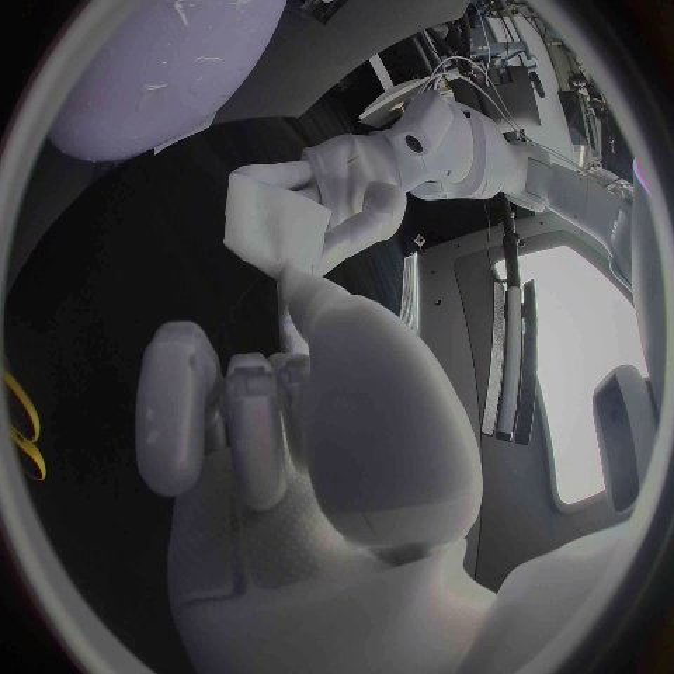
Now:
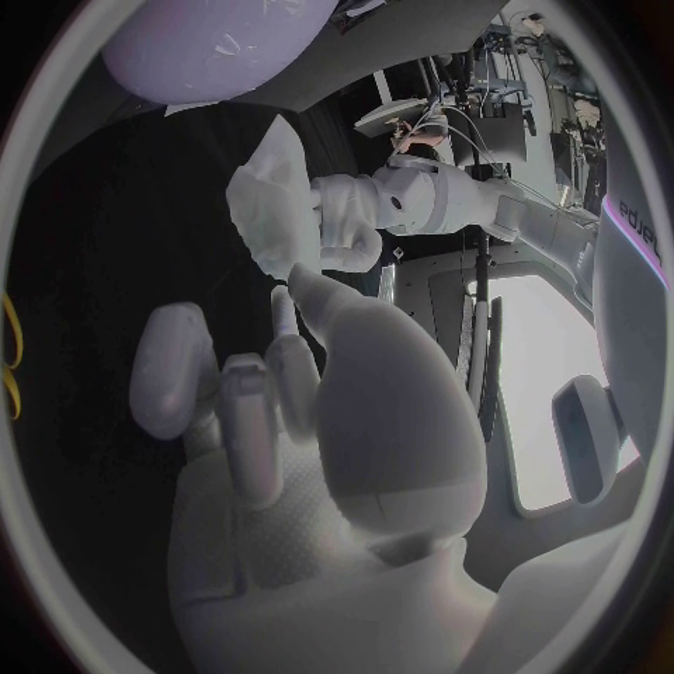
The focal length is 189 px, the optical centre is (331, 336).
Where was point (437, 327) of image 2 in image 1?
[467, 317]
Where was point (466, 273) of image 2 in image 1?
[493, 252]
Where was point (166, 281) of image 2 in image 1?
[184, 309]
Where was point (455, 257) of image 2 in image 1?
[481, 237]
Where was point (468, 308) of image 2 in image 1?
[499, 296]
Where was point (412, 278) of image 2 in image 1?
[436, 265]
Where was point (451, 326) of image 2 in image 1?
[481, 315]
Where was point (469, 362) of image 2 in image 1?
[504, 356]
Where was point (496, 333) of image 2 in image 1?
[530, 321]
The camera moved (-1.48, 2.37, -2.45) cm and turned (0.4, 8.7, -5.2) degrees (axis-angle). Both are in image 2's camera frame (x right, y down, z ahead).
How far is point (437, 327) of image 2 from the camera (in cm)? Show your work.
Same point in image 1: (467, 317)
Lens distortion: too large to triangulate
Depth by eye: about 192.3 cm
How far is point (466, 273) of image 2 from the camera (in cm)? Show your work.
Same point in image 1: (493, 252)
Lens distortion: too large to triangulate
Depth by eye: about 219.5 cm
